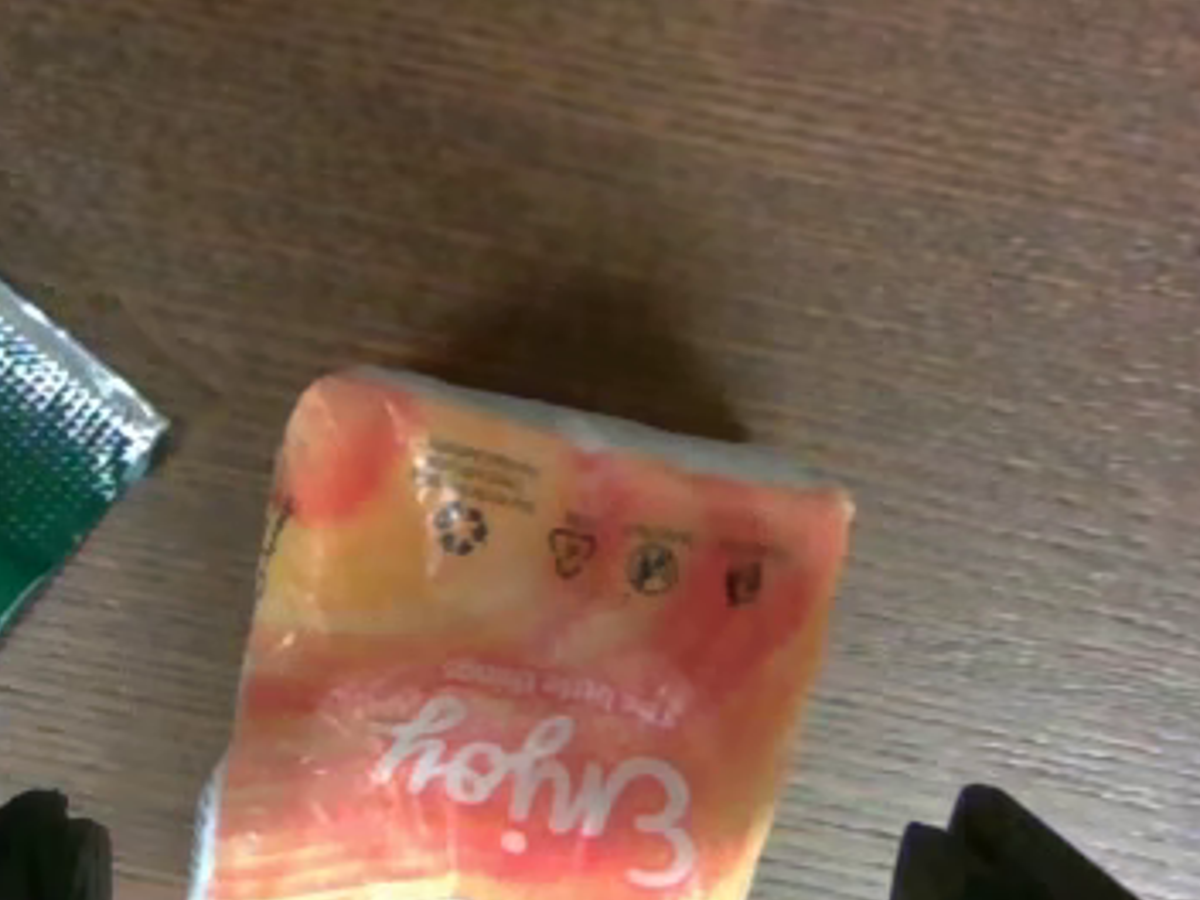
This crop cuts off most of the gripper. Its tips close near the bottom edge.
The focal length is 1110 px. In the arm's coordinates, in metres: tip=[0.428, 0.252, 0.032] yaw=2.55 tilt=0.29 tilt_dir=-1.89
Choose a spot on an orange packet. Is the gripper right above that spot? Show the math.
Orange packet: at (550, 574)
Where the gripper would land: (440, 829)
Error right in the image ≈ 0.010 m
Error up in the image ≈ 0.023 m
Image right, in the arm's axes = (cos(yaw), sin(yaw)) = (cos(2.55), sin(2.55)) = (-0.830, 0.558)
Image up, in the arm's axes = (-sin(yaw), cos(yaw)) = (-0.558, -0.830)
Move = error right * image right + error up * image up = 0.010 * (-0.830, 0.558) + 0.023 * (-0.558, -0.830) = (-0.021, -0.014) m
Target = tip + move = (0.428, 0.252) + (-0.021, -0.014) = (0.407, 0.238) m
Length of the move = sqrt((-0.021)^2 + (-0.014)^2) = 0.025 m
Lined up (within 0.02 m)? 0.025 >= 0.02, so no
